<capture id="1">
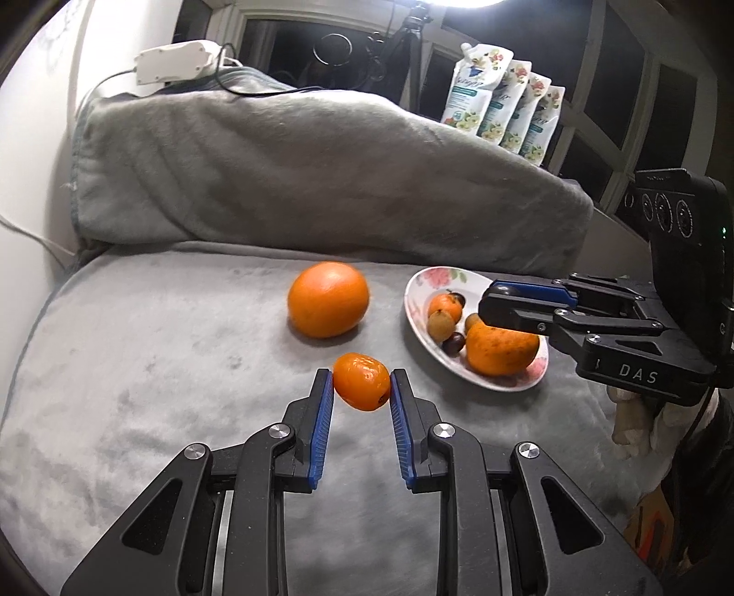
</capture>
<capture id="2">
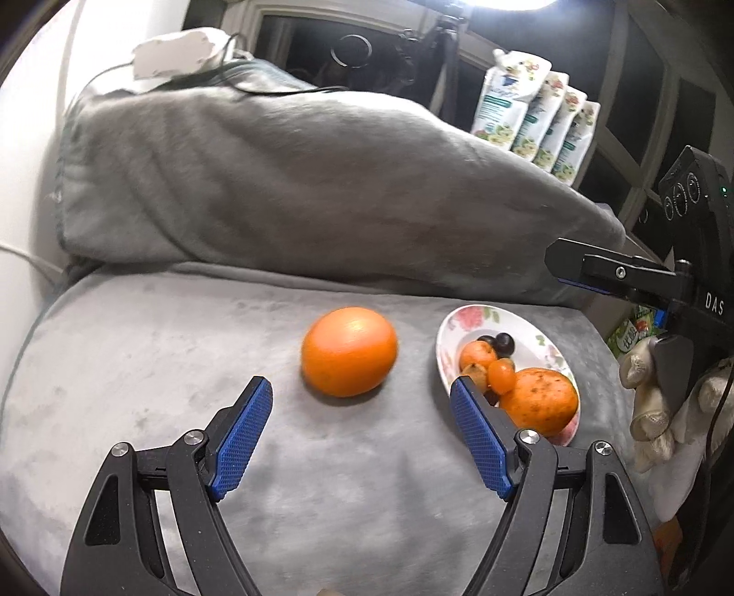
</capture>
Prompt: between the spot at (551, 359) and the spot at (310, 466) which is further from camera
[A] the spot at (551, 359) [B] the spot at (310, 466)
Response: [A] the spot at (551, 359)

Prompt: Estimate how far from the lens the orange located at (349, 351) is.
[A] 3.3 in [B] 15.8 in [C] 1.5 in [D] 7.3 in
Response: [D] 7.3 in

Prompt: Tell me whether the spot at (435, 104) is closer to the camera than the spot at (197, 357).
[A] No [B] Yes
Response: [A] No

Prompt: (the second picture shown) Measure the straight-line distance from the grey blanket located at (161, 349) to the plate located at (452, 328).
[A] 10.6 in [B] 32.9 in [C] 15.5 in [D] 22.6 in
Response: [A] 10.6 in

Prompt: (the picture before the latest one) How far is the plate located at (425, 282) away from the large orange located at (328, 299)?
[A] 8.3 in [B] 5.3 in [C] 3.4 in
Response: [B] 5.3 in

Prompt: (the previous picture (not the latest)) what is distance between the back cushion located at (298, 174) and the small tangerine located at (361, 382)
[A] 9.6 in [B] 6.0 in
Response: [A] 9.6 in

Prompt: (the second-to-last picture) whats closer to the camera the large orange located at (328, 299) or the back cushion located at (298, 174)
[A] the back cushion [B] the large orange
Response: [B] the large orange

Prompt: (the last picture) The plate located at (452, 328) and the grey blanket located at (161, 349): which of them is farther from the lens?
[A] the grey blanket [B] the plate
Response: [B] the plate

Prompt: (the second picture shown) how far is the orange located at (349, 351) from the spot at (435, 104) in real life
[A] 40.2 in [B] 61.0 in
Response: [A] 40.2 in

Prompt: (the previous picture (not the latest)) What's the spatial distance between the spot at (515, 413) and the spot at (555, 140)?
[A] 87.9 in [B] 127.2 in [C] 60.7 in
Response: [C] 60.7 in

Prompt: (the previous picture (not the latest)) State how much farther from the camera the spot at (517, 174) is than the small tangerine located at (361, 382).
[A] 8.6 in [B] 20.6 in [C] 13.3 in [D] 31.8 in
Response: [A] 8.6 in

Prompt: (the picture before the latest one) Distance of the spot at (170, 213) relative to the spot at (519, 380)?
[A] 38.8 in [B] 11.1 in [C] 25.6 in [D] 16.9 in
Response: [D] 16.9 in

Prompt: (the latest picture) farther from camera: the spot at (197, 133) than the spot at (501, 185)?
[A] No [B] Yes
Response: [A] No

